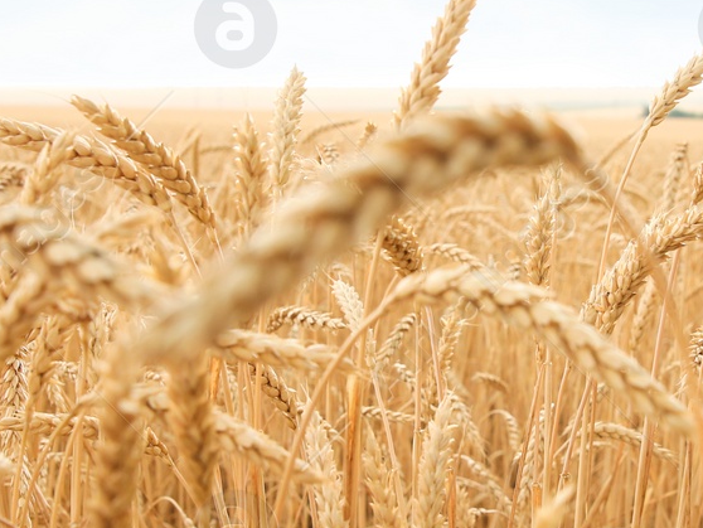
[request] Camera distance of the wheat ear located at (x=344, y=219) in mm? A rough figure will do.
[reply] 184 mm
